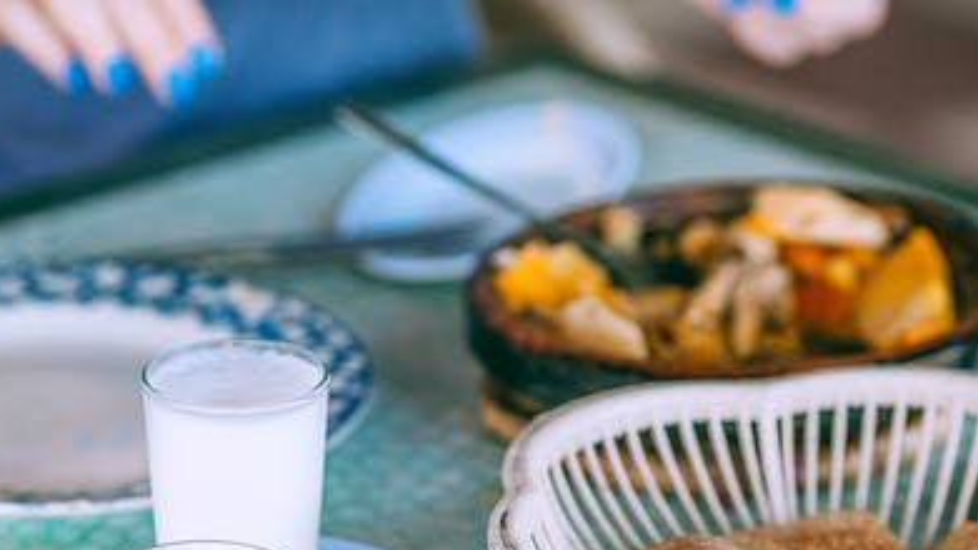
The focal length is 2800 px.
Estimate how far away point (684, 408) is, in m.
1.036
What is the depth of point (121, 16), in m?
1.275
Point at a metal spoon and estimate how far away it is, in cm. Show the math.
Pixel: (478, 186)
Opposite edges: (338, 106), (641, 281)
Apparent size = sqrt((641 - 338)^2 + (281 - 106)^2) = 350 px
True size: about 14.8 cm
Distance from the camera = focal length * true size / apparent size = 2800 * 14.8 / 350 = 118.4 cm
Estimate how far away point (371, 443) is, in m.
1.143
